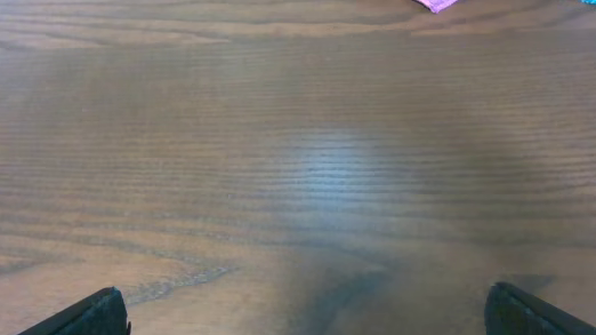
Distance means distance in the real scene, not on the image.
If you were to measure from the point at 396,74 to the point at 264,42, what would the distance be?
0.337 ft

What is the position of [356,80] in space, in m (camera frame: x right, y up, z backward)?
(0.041, 0.059, -0.257)

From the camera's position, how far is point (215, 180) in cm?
22.4

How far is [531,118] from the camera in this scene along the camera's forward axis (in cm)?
22.7

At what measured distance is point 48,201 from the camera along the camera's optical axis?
0.741 ft

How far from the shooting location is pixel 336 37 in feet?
0.925

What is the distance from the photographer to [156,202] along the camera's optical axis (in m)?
0.219

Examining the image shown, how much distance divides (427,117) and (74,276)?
0.226 metres

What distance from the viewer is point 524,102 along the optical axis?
0.234 m

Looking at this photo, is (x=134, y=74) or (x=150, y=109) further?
(x=134, y=74)

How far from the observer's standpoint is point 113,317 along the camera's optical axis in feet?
0.293

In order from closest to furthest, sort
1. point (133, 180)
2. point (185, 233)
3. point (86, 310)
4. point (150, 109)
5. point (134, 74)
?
point (86, 310) < point (185, 233) < point (133, 180) < point (150, 109) < point (134, 74)

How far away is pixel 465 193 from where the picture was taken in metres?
0.204

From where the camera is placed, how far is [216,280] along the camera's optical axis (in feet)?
0.626

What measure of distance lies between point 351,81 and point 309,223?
10.8 centimetres

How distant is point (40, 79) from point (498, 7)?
356 millimetres

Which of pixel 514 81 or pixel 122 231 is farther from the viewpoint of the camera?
pixel 514 81

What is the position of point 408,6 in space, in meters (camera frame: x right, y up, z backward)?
(0.087, 0.126, -0.294)

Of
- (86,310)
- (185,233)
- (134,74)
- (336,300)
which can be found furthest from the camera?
(134,74)

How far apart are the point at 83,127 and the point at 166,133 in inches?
2.43

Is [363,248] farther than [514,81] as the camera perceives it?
No

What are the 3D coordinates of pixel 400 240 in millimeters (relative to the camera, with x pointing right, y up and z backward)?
(54, -38, -193)

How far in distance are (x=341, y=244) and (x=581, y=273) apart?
0.116 metres
